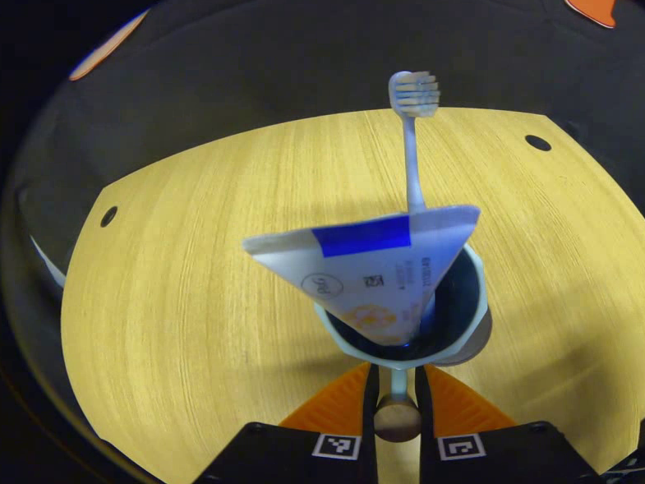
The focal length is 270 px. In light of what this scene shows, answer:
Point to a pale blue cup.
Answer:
[474, 280]

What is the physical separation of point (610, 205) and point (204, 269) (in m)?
0.686

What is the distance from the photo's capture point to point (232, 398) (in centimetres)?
23.6

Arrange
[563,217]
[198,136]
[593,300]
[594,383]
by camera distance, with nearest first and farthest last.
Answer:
[594,383] → [593,300] → [563,217] → [198,136]

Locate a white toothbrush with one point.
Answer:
(412,140)

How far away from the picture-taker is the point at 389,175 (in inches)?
13.86

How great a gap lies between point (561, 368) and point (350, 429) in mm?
271

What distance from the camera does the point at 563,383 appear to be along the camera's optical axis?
0.499 feet

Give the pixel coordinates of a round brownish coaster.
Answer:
(476,348)

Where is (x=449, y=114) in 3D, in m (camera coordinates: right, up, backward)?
(0.232, 0.297, -0.425)

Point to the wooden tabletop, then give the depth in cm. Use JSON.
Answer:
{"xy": [199, 280], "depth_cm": 32.4}

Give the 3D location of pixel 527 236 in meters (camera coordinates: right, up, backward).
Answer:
(0.259, 0.011, -0.263)

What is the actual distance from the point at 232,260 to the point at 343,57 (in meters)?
0.415

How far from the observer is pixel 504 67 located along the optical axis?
324 millimetres

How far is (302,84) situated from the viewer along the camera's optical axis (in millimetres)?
413

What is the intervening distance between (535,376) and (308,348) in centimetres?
24.6

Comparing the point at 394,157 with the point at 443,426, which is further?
the point at 394,157

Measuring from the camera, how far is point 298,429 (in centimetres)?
7.1

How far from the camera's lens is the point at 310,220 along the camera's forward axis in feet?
1.102

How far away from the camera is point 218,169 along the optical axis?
439 millimetres

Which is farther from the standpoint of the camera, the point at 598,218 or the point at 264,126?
the point at 264,126
